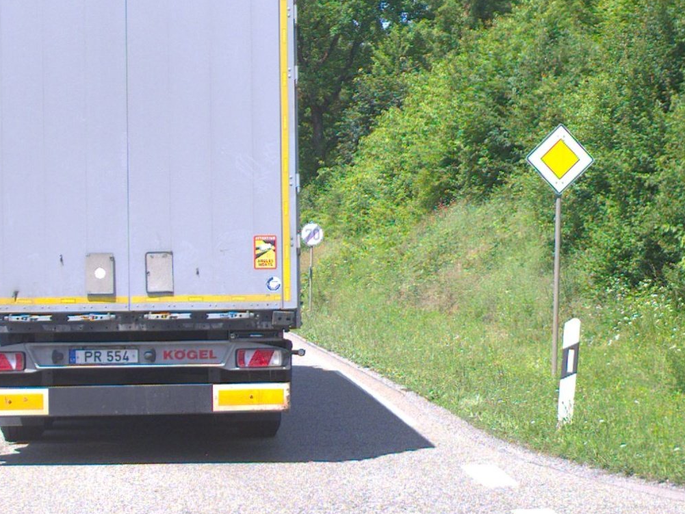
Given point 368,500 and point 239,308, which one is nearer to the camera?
point 368,500

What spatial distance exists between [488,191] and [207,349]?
3336cm

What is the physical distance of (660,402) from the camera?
79.9 feet

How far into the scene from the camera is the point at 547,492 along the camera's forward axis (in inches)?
630

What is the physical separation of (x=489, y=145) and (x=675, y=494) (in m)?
36.8

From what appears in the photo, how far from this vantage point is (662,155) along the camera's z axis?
119 ft

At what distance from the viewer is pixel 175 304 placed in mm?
16932

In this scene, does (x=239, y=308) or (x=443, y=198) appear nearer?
(x=239, y=308)

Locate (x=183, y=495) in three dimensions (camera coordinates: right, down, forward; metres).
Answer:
(-1.06, 1.59, 15.72)

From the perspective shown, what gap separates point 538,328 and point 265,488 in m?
22.8

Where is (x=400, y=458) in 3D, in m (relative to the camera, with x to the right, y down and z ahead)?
(0.46, 1.61, 18.79)

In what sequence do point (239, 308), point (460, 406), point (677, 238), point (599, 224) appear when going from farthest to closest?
point (599, 224)
point (677, 238)
point (460, 406)
point (239, 308)

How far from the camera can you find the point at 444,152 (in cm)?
6279

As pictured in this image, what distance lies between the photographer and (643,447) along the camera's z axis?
17.8 metres

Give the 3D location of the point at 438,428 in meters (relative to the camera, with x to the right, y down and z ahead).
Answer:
(0.89, 1.58, 21.75)

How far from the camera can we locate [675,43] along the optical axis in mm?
40589

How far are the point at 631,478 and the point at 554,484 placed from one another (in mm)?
683

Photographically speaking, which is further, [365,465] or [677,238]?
[677,238]

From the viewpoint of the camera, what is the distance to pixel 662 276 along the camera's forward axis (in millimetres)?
36357

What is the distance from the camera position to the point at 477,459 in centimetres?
1863

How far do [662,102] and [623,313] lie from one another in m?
3.92

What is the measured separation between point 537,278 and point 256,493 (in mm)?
27035

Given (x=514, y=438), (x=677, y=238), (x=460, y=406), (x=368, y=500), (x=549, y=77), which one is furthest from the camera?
(x=549, y=77)
